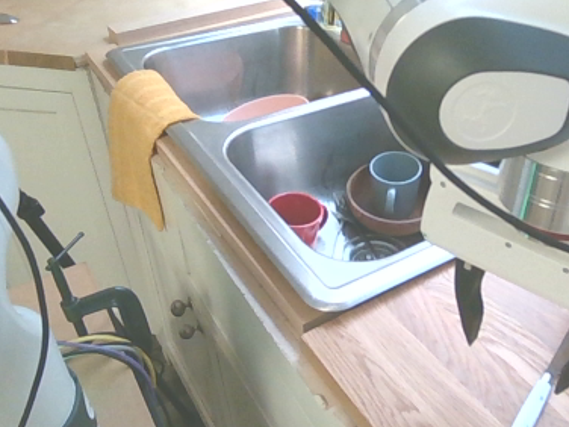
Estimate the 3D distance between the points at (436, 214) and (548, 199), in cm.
11.6
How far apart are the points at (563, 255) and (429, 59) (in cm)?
19.6
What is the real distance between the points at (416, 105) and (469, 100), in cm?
2.7
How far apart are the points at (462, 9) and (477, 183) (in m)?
0.16
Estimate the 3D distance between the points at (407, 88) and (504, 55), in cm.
5.0
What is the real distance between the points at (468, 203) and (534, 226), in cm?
6.1
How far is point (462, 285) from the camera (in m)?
0.50
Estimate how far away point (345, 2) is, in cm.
39.8
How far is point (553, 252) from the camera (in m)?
0.42
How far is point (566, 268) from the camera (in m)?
0.42
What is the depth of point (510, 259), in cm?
44.9
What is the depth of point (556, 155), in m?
0.36
